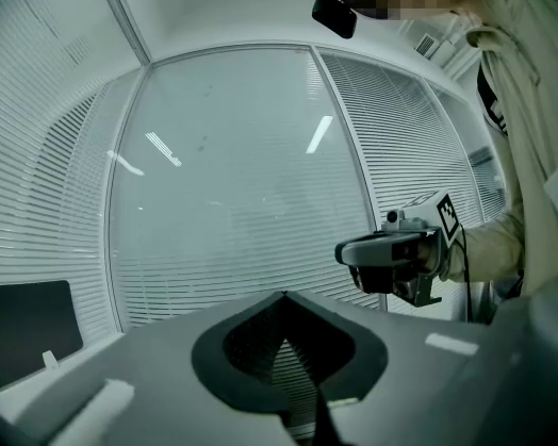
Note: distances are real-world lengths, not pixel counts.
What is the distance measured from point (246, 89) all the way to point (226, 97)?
90mm

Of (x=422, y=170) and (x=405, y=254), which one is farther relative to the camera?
(x=422, y=170)

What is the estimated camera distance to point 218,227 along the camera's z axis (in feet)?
1.65

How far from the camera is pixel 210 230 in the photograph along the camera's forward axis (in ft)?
1.65

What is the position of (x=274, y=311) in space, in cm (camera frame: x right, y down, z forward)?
(-0.3, 5.5, 9.4)

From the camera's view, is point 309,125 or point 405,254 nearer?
point 405,254

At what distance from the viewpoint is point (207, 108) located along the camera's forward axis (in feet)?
1.76

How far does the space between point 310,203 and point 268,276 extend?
0.27 meters

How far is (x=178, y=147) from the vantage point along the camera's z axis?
522 mm

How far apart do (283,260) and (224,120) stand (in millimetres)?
550

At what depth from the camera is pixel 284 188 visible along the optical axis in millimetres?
515

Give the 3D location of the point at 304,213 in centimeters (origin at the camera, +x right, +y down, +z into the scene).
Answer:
(8.1, -3.1, 51.3)

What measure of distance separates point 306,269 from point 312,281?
1.71 inches

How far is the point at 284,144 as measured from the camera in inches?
20.53

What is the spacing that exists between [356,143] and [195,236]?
2.157ft

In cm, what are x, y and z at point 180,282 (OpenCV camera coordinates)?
(-33.9, 20.6, 49.4)

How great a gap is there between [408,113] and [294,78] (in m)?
0.58

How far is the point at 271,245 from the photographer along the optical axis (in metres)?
0.50

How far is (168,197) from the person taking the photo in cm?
51.1

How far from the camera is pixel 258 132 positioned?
52.4cm
